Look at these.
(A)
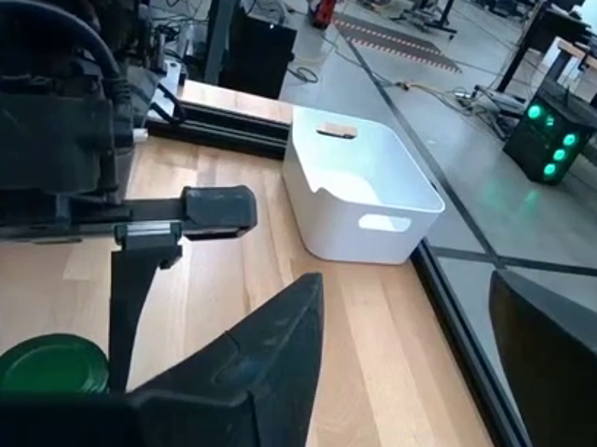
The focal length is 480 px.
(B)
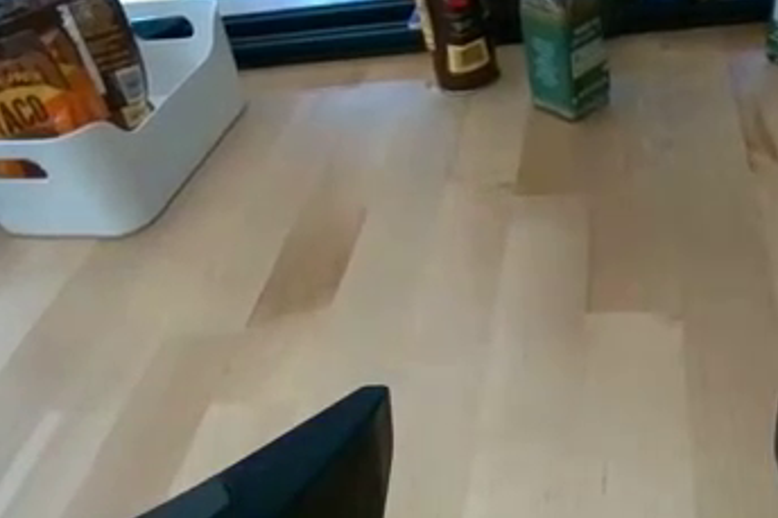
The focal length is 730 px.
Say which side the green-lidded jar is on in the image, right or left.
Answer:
right
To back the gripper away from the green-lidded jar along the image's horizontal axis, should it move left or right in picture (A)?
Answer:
right
